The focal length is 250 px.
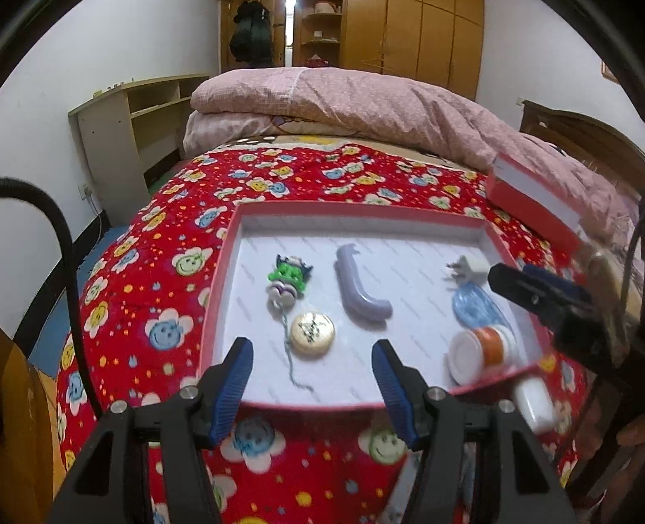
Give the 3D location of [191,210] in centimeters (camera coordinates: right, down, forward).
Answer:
(-16.6, -6.8, 28.8)

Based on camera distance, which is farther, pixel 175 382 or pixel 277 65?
pixel 277 65

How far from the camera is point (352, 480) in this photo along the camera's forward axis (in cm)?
11.3

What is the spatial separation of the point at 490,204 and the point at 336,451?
0.467 metres

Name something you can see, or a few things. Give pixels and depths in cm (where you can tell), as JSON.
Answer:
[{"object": "red tray", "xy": [222, 285], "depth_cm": 17.7}, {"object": "grey curved plastic handle", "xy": [358, 291], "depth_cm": 18.7}, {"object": "white case", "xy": [533, 402]}]

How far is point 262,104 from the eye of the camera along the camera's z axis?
0.582 meters

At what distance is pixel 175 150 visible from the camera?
1734 millimetres

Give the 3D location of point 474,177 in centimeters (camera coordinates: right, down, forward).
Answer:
(36.0, -20.4, 49.7)

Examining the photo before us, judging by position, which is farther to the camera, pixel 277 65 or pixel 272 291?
pixel 277 65

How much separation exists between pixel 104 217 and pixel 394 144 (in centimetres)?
148.3

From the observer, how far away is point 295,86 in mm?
592

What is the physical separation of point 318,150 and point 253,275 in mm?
369

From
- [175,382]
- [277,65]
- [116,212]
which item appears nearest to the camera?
[175,382]

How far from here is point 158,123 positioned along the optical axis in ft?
4.288

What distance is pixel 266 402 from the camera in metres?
0.143

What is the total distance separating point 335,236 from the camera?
0.249 metres

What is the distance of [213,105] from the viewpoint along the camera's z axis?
58.4 cm
